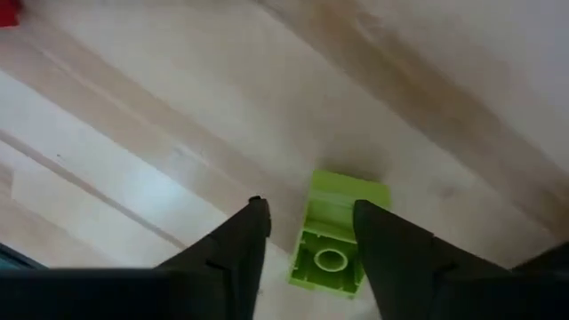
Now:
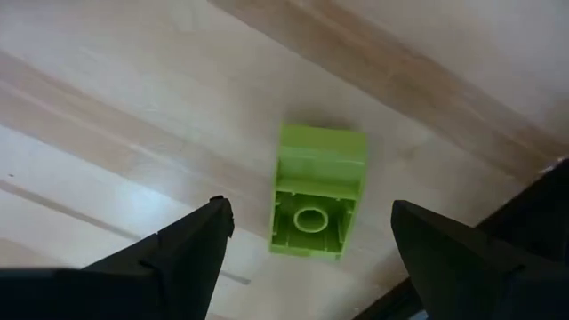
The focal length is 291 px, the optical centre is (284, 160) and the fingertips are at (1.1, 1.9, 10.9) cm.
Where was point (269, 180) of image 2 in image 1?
[298, 194]
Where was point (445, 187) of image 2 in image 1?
[479, 230]
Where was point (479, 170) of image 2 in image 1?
[515, 218]
